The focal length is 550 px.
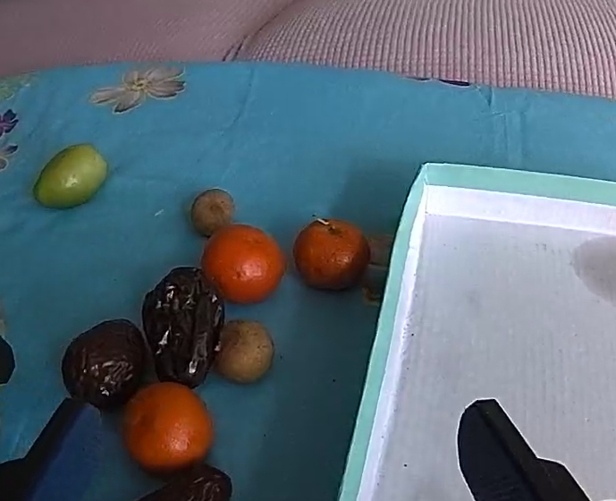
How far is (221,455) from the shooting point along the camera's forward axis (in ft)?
0.665

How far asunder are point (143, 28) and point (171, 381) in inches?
21.35

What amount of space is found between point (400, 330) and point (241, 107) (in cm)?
24.6

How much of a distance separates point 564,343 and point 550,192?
0.085 metres

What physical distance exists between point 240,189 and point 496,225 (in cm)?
15.2

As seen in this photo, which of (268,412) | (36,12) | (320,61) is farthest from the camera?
(36,12)

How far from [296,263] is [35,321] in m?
0.142

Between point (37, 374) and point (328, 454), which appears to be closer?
point (328, 454)

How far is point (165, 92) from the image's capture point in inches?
17.37

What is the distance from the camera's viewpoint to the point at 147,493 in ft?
0.621

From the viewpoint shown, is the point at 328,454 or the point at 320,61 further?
the point at 320,61

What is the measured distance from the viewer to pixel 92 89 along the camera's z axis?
0.464 metres

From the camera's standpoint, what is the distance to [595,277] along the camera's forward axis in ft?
0.817

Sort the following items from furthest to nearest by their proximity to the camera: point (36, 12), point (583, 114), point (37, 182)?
point (36, 12)
point (583, 114)
point (37, 182)

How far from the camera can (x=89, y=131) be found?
0.409m

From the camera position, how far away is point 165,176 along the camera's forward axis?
350 mm

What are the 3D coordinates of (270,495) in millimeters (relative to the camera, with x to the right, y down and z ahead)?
(-13, 91, 190)

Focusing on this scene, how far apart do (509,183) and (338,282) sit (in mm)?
104

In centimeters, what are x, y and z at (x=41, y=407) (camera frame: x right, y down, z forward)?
(-12.1, 7.1, 22.1)

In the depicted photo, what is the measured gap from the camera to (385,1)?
1.858ft

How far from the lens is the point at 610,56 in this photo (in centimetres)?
44.6

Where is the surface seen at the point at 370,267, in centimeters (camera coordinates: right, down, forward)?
(3.2, 0.8, 27.9)

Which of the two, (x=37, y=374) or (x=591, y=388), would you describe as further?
(x=37, y=374)
